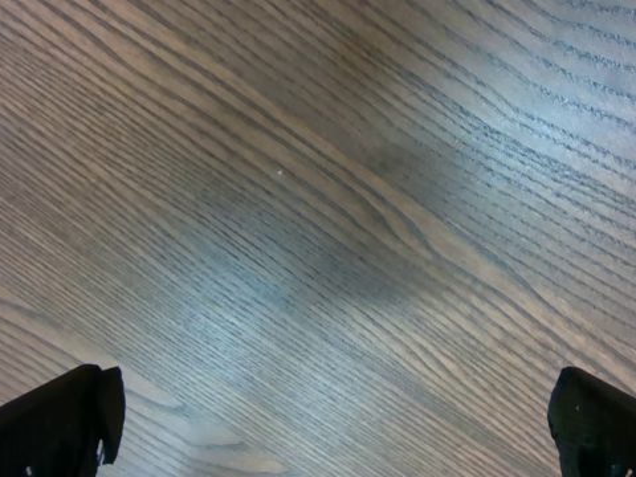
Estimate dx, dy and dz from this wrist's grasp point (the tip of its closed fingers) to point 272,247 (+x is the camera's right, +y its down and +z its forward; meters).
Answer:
(-0.020, -0.030, 0.103)

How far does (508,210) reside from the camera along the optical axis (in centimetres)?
17.8

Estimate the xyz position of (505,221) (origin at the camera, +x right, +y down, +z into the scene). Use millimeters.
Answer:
(79, -7, 180)

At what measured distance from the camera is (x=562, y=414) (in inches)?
3.51

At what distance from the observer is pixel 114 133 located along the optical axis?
0.19 m

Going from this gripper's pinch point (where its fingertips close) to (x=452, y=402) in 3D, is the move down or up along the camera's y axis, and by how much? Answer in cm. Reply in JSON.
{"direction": "down", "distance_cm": 4.7}

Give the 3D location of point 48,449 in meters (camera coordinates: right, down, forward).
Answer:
(-0.047, 0.037, 0.075)

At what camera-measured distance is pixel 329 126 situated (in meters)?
0.18

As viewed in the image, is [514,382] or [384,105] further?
[514,382]

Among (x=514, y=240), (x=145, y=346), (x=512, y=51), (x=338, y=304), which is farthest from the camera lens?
(x=145, y=346)

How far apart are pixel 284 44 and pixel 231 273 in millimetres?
104

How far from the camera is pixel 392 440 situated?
22.3 centimetres

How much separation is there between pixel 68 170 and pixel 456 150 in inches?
6.88

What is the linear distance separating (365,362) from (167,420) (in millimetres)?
119

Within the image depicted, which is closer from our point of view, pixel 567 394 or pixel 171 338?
pixel 567 394

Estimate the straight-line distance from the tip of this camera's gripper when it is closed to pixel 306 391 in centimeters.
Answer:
13.3

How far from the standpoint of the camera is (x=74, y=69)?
185 millimetres

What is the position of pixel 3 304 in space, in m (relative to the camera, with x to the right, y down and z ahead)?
(-0.170, 0.036, 0.231)

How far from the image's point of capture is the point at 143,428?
0.804ft

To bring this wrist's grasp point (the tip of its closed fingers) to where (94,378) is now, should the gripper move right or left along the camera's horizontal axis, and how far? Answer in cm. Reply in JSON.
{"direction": "left", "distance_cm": 4.5}

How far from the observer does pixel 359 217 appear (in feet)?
0.62

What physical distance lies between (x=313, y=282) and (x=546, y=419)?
132 millimetres

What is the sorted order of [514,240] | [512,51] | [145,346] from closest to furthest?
[512,51] < [514,240] < [145,346]

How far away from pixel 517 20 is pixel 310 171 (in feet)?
0.32

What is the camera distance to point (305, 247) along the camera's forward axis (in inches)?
7.71

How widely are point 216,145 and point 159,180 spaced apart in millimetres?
33
